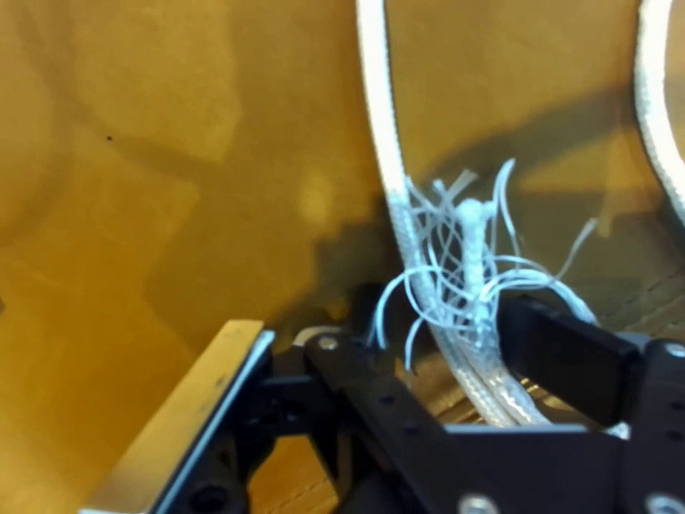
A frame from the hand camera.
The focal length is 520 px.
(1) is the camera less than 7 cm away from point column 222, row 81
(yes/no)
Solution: no
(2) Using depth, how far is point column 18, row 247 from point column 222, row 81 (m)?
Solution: That's roughly 0.085 m.
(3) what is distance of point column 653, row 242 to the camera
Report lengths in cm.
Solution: 14.4 cm, roughly.
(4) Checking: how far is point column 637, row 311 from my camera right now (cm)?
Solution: 14.8 cm from the camera.
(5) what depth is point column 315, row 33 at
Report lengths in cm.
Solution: The camera is 14.3 cm from point column 315, row 33.
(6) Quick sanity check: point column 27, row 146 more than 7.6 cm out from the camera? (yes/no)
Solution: yes
